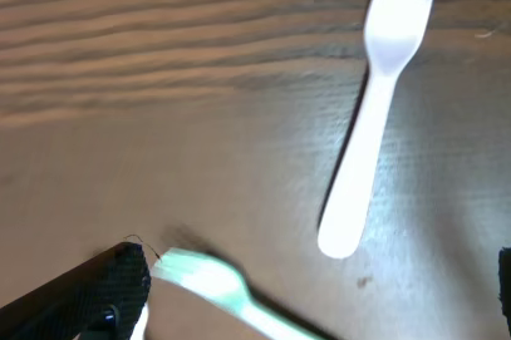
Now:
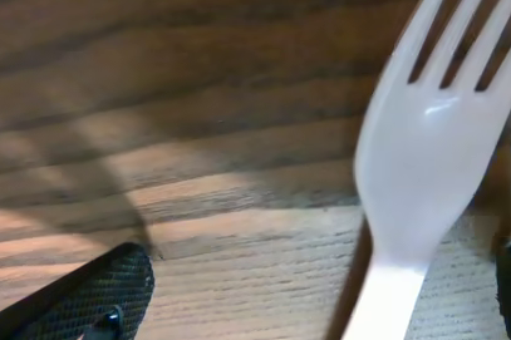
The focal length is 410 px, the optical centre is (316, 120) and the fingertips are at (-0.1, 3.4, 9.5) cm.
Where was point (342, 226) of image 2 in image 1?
[354, 72]
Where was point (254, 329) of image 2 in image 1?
[298, 145]
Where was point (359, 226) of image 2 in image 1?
[364, 71]
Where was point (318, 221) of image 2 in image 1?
[342, 69]
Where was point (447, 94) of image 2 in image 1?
out of view
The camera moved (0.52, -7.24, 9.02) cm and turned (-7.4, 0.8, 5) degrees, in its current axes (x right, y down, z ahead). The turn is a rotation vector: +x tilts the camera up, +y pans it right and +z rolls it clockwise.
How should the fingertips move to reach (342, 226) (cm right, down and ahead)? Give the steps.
Match in image 1: (354, 72)
Lens distortion: small
Without the rotation = (354, 72) rotated by (7.4, -0.8, -5) degrees = (342, 14)
Shift in y = 14 - 226 = -212 px
Pixels from centre = 14 - 120 = -106 px
Depth = (focal length * move down - pixels from centre * move ahead) / shift = (410 * (-7.24) - (-106) * 9.02) / (-212) = (-2968.4 - (-956.12)) / (-212) = -2012.28 / (-212) = 9.5 cm
Right of the camera = (x - centre x) * depth / focal length = (342 - 316) * 9.5 / 410 = 0.6 cm
Down from the camera = (y - centre y) * depth / focal length = (226 - 120) * 9.5 / 410 = 2.5 cm
Offset = (right, down, depth) - fingertips = (0.6, 2.5, 9.5) - (-0.1, 3.4, 9.5) = (0.7, -0.9, 0.0) cm
Between the fingers? yes
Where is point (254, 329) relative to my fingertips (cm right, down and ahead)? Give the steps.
Match in image 1: (298, 145)
Lens distortion: small
Without the rotation = (298, 145) rotated by (7.4, -0.8, -5) degrees = (292, 94)
Shift in y = 94 - 329 = -235 px
Pixels from centre = 94 - 120 = -26 px
Depth = (focal length * move down - pixels from centre * move ahead) / shift = (410 * (-7.24) - (-26) * 9.02) / (-235) = (-2968.4 - (-234.52)) / (-235) = -2733.88 / (-235) = 11.6 cm
Right of the camera = (x - centre x) * depth / focal length = (254 - 316) * 11.6 / 410 = -1.8 cm
Down from the camera = (y - centre y) * depth / focal length = (329 - 120) * 11.6 / 410 = 5.9 cm
Offset = (right, down, depth) - fingertips = (-1.8, 5.9, 11.6) - (-0.1, 3.4, 9.5) = (-1.7, 2.5, 2.1) cm
Between the fingers? no
